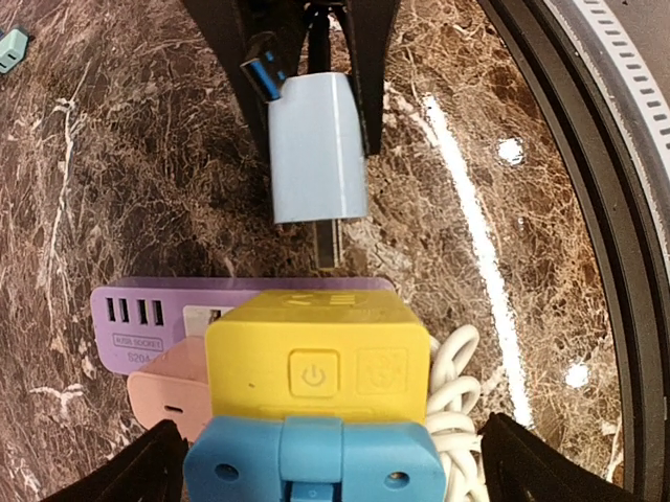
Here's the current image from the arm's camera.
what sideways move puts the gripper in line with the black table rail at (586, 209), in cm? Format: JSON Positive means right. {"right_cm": 15.1}
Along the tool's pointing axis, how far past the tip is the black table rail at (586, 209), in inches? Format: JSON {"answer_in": 4.2}
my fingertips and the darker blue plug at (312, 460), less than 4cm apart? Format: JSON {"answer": true}
